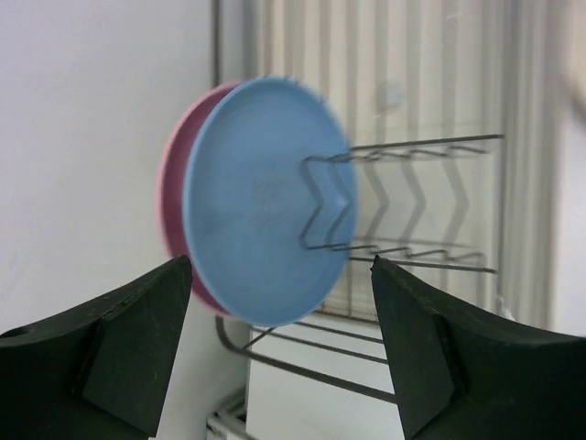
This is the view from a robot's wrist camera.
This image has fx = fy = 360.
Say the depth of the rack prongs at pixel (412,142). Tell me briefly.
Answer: 14.1 inches.
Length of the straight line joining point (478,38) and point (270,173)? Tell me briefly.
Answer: Best guess: 9.0 inches.
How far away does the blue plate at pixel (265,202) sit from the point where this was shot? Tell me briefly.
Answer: Roughly 11.9 inches from the viewpoint.
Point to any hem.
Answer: I can't see the hem here.
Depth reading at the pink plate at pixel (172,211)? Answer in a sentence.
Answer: The camera is 9.4 inches from the pink plate at pixel (172,211).
